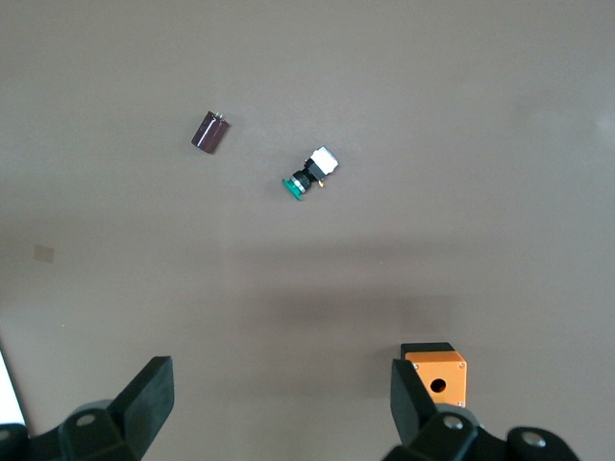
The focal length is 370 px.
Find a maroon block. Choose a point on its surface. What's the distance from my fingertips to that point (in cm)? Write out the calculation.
Where the fingertips would meet: pixel (285, 367), depth ≈ 16.4 cm
Maroon block: pixel (214, 125), depth ≈ 50.8 cm
Forward = object depth - fingertip depth = 50.8 - 16.4 = 34.4 cm
Right of the fingertips ≈ -11.9 cm
Down from the fingertips ≈ -20.6 cm
Distance = √(forward² + right² + down²) = √(34.4² + (-11.9)² + (-20.6)²) = 41.8 cm
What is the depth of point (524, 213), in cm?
53.8
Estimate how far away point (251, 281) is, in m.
0.561
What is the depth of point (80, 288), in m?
0.568
